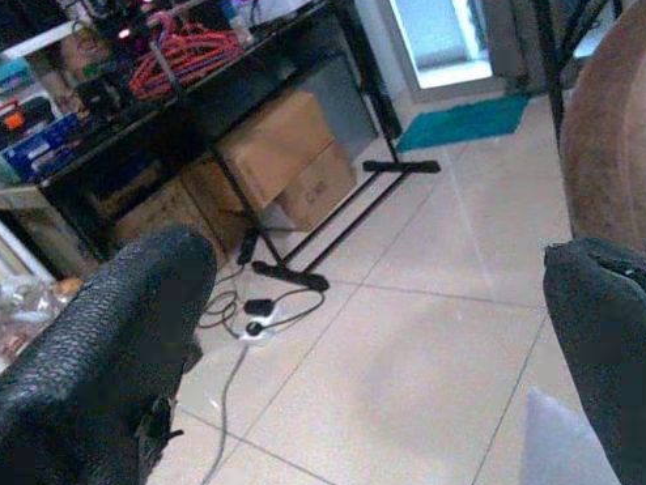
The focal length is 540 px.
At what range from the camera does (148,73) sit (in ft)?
4.779

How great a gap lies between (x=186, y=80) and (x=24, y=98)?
65.9 centimetres

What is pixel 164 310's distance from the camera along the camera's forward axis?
77 mm

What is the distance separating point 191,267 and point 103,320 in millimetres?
23

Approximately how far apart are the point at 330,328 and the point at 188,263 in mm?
1408

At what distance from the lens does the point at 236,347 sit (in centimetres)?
159.4

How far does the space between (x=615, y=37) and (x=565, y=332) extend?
73.9 cm

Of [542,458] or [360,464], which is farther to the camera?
[360,464]

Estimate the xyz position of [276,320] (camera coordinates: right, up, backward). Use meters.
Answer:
(-0.134, -0.230, -1.581)

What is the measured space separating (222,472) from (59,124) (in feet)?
3.709

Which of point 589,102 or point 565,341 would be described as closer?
point 565,341

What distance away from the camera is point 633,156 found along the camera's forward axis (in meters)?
0.623

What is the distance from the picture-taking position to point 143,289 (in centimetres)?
7.3

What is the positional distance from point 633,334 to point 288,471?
3.956ft

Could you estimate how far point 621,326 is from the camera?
7.3 cm

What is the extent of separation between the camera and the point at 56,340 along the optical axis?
0.064 m

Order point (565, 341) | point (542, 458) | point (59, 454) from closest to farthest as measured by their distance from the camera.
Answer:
1. point (59, 454)
2. point (565, 341)
3. point (542, 458)

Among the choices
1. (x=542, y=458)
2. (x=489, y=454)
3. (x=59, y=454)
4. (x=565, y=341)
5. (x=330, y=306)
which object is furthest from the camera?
(x=330, y=306)

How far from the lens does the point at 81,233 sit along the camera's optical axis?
4.460 ft

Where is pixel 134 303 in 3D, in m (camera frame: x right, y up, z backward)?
(-0.025, -0.008, -0.070)

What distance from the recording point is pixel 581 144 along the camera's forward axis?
65.5cm

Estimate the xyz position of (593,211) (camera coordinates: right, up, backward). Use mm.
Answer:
(342, 40, -660)
